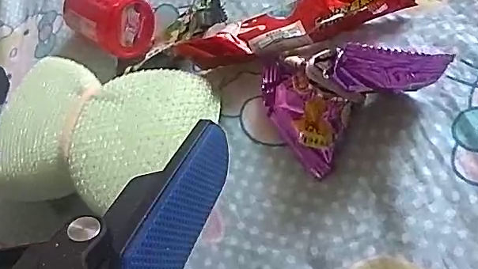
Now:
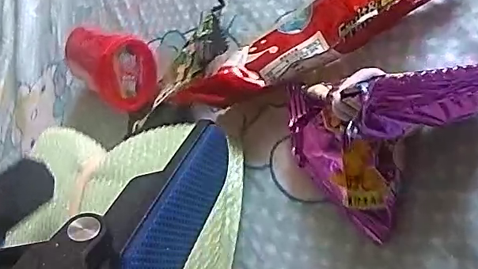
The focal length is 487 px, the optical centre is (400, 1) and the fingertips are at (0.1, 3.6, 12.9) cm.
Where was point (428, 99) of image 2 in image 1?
[380, 68]
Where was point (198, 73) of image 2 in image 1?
[197, 33]
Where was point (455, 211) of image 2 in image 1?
[379, 160]
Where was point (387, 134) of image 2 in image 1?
[345, 85]
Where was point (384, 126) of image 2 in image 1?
[347, 80]
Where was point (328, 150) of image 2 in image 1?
[293, 104]
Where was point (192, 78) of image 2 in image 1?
[191, 37]
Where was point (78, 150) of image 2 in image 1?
[79, 77]
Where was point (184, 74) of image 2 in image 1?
[180, 36]
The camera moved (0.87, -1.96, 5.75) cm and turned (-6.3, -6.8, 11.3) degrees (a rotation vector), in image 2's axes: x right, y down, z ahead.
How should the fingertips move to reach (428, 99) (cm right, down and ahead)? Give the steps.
In image 1: (380, 68)
Lens distortion: small
Without the rotation = (380, 68) rotated by (6.3, 6.8, -11.3) degrees = (446, 11)
Disparity in y = 11 - 99 = -88 px
Pixels from centre = 11 - 1 = 10 px
Depth = (focal length * move down - pixels from centre * move ahead) / disparity = (487 * (-1.96) - 10 * 5.75) / (-88) = (-954.52 - 57.5) / (-88) = -1012.02 / (-88) = 11.5 cm
Right of the camera = (x - centre x) * depth / focal length = (428 - 400) * 11.5 / 487 = 0.7 cm
Down from the camera = (y - centre y) * depth / focal length = (99 - 1) * 11.5 / 487 = 2.3 cm
From the fingertips = (right, down, depth) - fingertips = (0.7, 2.3, 11.5) - (0.1, 3.6, 12.9) = (0.6, -1.3, -1.4) cm
Would closing now pinch that exact spot? maybe
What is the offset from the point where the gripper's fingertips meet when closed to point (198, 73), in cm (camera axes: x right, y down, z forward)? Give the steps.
In image 1: (197, 33)
Lens distortion: large, but it has little effect on this depth
Without the rotation = (197, 33) rotated by (6.3, 6.8, -11.3) degrees = (267, 11)
Disparity in x = 267 - 198 = 69 px
Pixels from centre = 267 - 400 = -133 px
Depth = (focal length * move right - pixels from centre * move ahead) / disparity = (487 * 0.87 - (-133) * 5.75) / 69 = (423.69 - (-764.75)) / 69 = 1188.44 / 69 = 17.2 cm
Right of the camera: about -7.7 cm
Down from the camera: about 2.7 cm
From the fingertips = (right, down, depth) - fingertips = (-7.7, 2.7, 17.2) - (0.1, 3.6, 12.9) = (-7.8, -0.9, 4.3) cm
Would closing now pinch that exact spot? no
